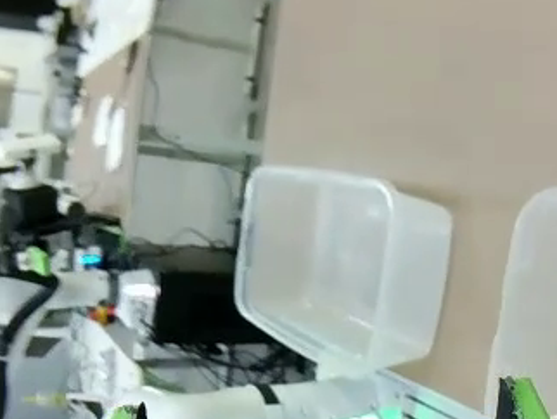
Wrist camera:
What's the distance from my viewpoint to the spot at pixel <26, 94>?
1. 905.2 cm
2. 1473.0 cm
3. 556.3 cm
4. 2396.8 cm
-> 3
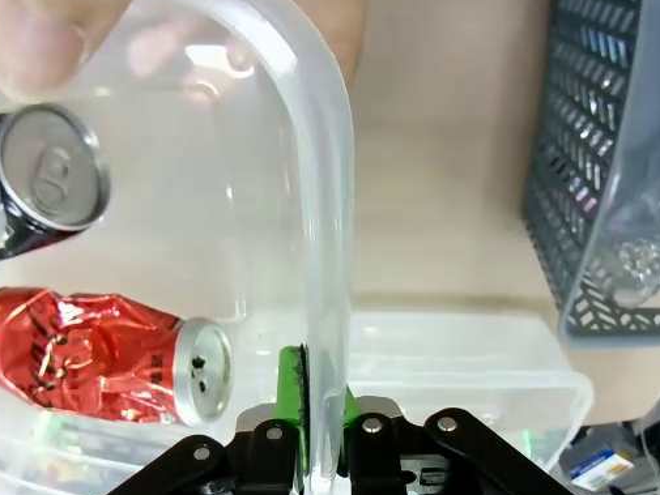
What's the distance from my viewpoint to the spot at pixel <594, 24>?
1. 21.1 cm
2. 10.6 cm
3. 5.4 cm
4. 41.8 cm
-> 1
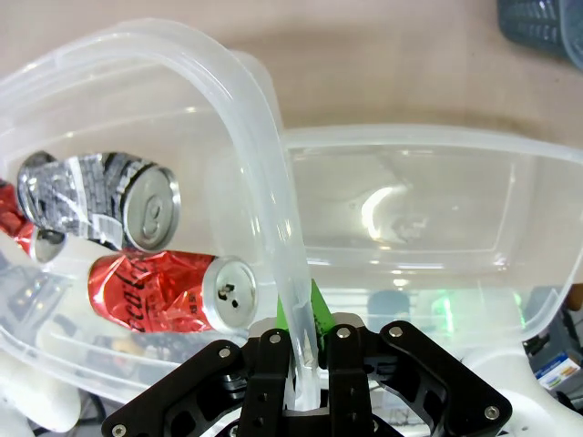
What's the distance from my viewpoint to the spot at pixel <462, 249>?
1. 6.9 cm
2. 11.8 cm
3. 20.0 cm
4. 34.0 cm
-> 4
